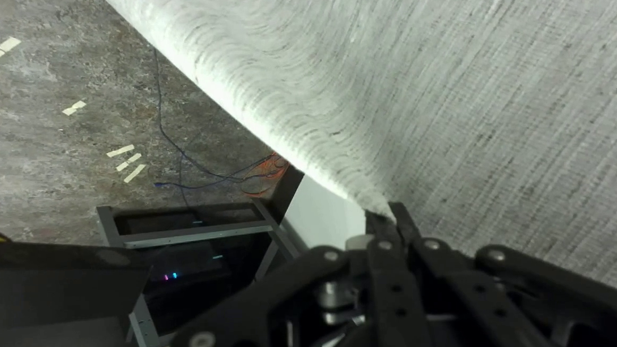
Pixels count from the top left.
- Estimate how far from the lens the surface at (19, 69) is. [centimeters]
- Around 121.6 cm.
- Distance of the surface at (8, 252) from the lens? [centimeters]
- Around 18.2 cm.
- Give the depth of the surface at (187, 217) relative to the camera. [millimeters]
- Around 1912 mm.
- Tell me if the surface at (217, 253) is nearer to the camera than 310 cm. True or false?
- True.
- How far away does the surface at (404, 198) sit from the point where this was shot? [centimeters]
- Around 17.8 cm.
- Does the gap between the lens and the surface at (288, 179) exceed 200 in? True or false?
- False.
